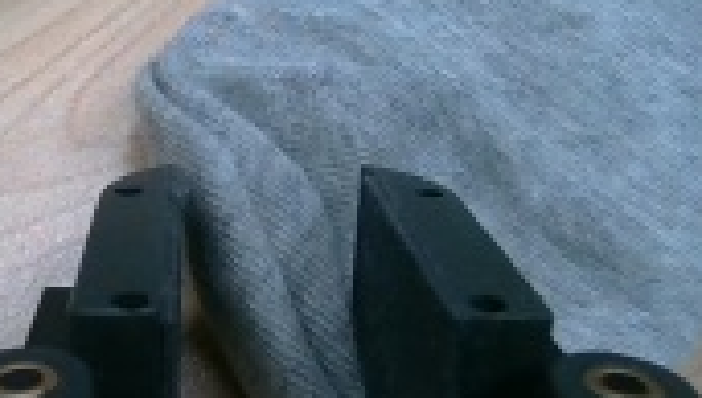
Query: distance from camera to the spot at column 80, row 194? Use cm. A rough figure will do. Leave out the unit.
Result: 12
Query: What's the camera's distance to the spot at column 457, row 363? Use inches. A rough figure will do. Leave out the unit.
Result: 3
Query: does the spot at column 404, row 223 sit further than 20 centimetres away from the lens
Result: No.
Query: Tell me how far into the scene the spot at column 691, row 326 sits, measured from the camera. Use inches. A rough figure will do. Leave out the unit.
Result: 4
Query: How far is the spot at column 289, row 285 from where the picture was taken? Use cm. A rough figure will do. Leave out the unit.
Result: 10
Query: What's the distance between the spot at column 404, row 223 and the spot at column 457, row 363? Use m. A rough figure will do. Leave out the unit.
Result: 0.02
